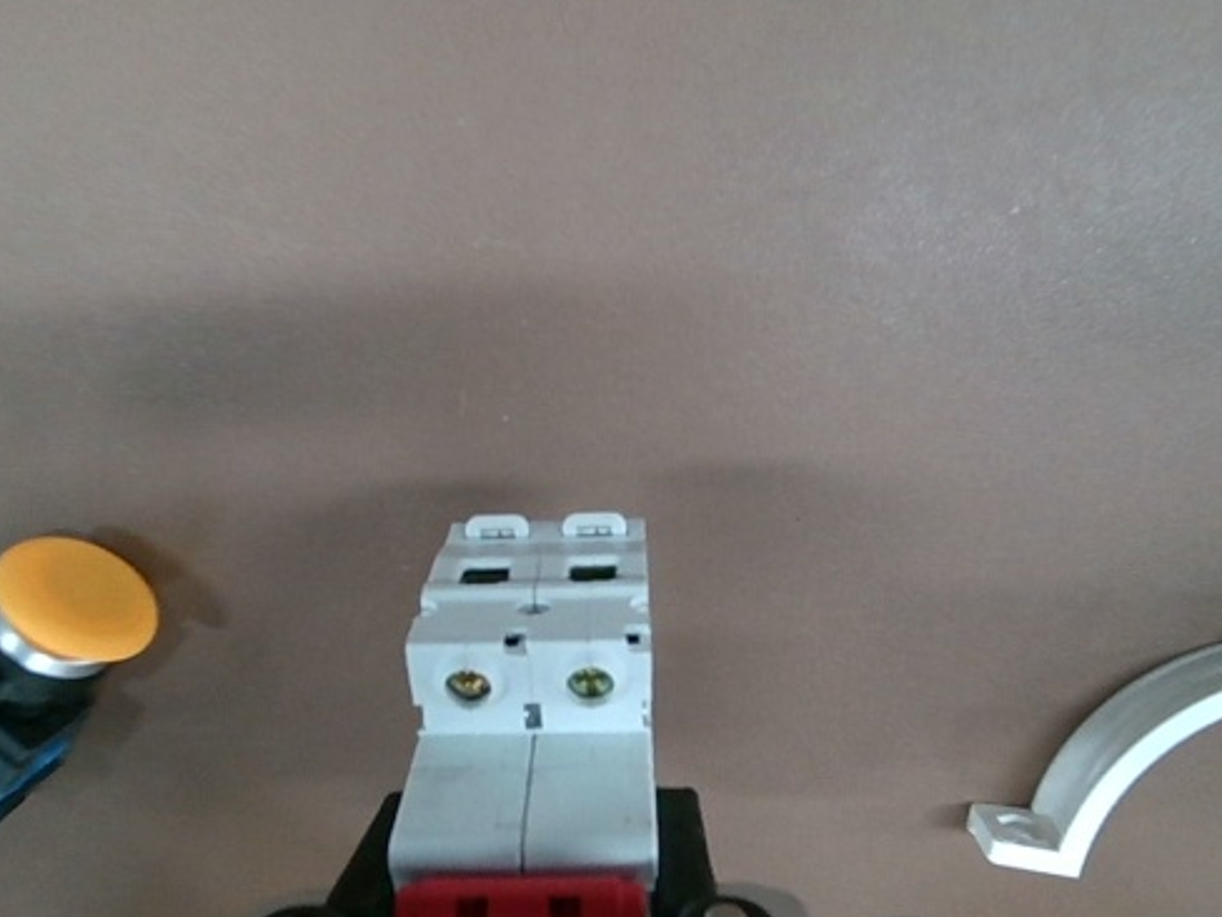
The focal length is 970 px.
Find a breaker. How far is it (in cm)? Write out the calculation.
Position in the image: (527, 823)
Edges: (405, 792), (655, 786)
Apparent size = √((655 − 405)² + (792 − 786)²) = 250 px
Physical size ≈ 3.5 cm
Distance = focal length × physical size / apparent size = 970 × 3.5 / 250 = 13.6 cm
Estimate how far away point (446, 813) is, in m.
0.132
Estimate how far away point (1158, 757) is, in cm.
22.2
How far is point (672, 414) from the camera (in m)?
0.235
